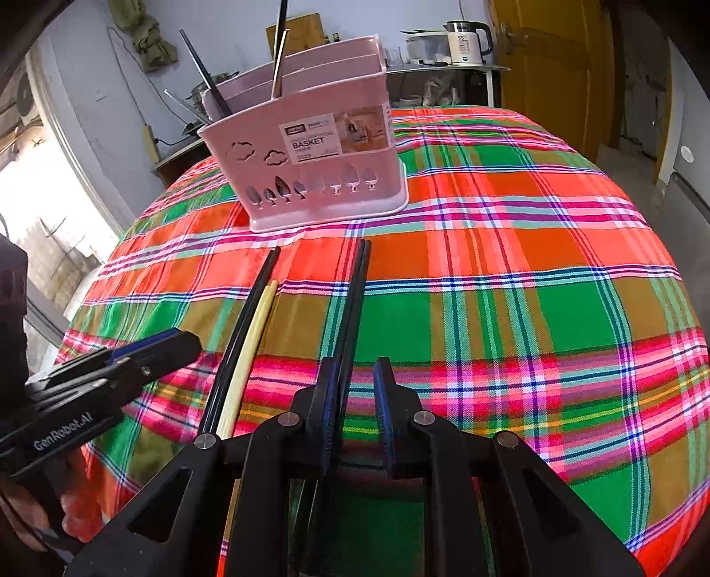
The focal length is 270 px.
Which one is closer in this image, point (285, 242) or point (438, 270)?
point (438, 270)

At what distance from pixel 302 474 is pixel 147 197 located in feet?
5.143

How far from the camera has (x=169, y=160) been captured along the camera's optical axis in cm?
105.4

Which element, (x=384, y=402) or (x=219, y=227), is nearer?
(x=384, y=402)

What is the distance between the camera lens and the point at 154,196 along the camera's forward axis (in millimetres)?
1106

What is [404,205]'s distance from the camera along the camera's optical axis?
0.206 metres

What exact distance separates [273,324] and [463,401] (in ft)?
0.381

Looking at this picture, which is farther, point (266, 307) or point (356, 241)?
point (356, 241)

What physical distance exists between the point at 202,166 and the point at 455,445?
2.223ft

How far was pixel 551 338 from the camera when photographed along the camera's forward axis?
11.2 cm

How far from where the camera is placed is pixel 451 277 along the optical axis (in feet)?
0.503

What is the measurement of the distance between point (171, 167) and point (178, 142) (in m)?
0.174

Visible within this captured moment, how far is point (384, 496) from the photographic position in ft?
0.304

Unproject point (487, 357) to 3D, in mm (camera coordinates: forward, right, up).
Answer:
(119, 65, -29)

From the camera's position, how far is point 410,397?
93 mm

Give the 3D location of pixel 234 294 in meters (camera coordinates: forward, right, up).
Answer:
(0.190, -0.088, 0.003)

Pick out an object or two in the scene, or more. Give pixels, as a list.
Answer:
- kettle [466,42]

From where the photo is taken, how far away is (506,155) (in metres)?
0.219
